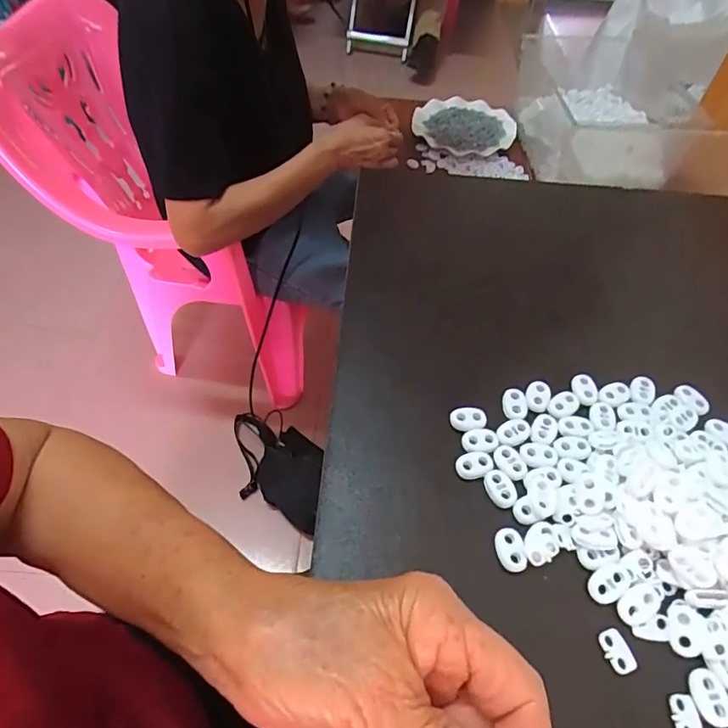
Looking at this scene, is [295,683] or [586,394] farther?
[586,394]

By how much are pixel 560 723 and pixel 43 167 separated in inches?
39.95

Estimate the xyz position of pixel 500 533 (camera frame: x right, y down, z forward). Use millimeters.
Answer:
(75, 93, 275)

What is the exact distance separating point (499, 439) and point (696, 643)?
0.444ft

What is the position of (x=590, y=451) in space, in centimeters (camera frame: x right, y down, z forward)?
(13.8, 5.3, 30.4)

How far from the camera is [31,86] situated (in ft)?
2.87

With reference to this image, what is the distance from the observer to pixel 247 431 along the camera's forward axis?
1.13 m

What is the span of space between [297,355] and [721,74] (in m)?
0.96

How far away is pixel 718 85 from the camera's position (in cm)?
87.4

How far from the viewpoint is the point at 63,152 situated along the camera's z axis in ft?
3.02

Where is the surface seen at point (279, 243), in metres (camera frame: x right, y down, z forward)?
(-0.158, -0.226, 0.935)

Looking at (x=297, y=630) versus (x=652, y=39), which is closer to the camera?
(x=297, y=630)

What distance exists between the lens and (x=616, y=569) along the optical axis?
0.26 metres

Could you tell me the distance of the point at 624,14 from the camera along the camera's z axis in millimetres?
1313

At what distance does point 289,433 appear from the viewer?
1.12 meters

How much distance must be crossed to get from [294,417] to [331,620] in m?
1.01

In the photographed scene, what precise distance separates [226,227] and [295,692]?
0.64 meters

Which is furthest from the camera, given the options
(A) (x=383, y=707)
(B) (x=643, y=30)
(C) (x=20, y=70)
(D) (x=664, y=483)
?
(B) (x=643, y=30)

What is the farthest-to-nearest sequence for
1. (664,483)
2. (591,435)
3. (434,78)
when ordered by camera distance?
(434,78)
(591,435)
(664,483)

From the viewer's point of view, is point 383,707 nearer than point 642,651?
Yes

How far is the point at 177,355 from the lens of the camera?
132.6cm

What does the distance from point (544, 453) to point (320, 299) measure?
0.68 meters

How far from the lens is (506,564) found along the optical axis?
267 millimetres
